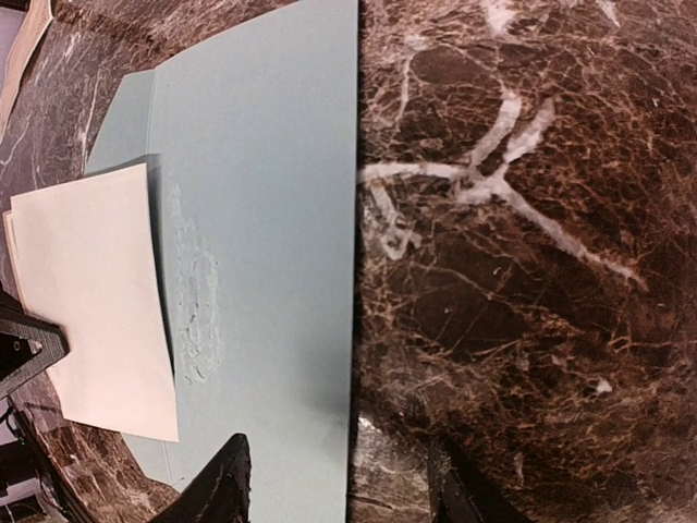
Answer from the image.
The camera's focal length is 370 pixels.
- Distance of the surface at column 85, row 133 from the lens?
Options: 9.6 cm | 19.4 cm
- 19.4 cm
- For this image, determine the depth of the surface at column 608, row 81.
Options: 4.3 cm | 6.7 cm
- 6.7 cm
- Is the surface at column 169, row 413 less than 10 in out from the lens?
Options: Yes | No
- Yes
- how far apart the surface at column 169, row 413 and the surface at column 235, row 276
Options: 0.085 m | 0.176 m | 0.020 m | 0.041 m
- 0.085 m
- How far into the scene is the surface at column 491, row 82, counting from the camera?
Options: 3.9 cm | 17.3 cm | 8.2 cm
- 8.2 cm
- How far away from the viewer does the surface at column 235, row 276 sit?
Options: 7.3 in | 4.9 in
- 4.9 in
